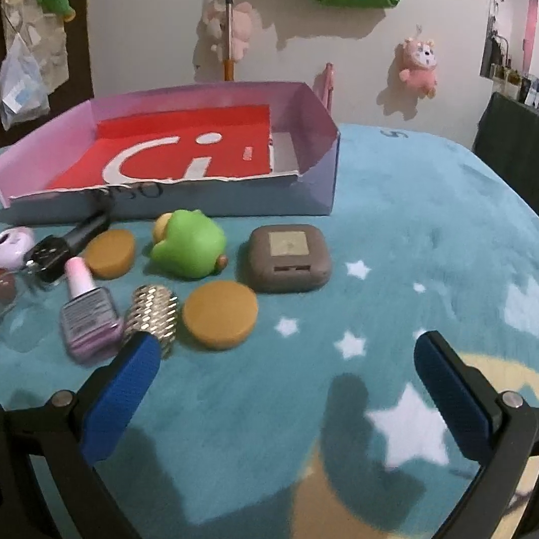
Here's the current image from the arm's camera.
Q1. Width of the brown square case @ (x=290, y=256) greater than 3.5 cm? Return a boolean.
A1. true

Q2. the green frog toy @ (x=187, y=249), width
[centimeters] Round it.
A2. 4 cm

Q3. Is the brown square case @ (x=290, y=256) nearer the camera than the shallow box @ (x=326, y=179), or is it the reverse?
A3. the brown square case

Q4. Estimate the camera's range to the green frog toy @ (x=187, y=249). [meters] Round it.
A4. 0.17 m

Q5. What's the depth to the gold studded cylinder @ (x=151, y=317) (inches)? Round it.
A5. 5 in

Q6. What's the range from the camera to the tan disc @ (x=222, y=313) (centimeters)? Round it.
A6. 14 cm

